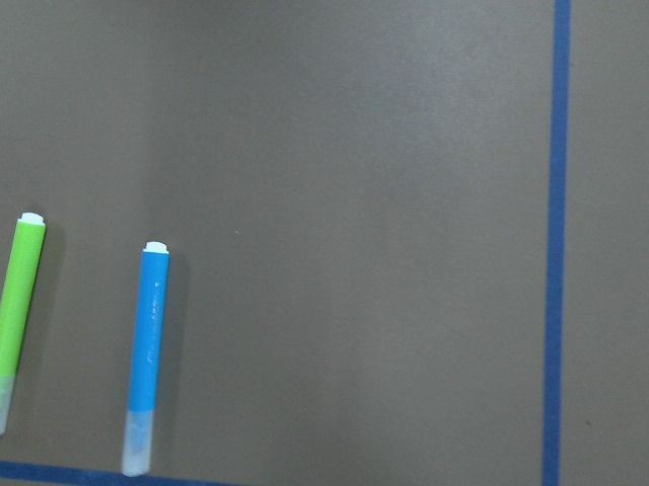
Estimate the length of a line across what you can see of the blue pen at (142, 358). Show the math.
Actual size ≈ 1.5 cm
Endpoints: (132, 358), (159, 360)
Size in pixels = √((159 − 132)² + (360 − 358)²) = 27 px
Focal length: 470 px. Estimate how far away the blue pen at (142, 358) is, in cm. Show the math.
Depth = focal length × actual size ÷ size in pixels = 470 × 1.5 ÷ 27 = 26.1 cm
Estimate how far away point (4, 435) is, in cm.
28.1
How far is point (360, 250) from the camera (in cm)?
28.6
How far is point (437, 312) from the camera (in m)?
0.28
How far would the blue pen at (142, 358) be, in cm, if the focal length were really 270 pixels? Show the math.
Depth = focal length × actual size ÷ size in pixels = 270 × 1.5 ÷ 27 = 15.0 cm
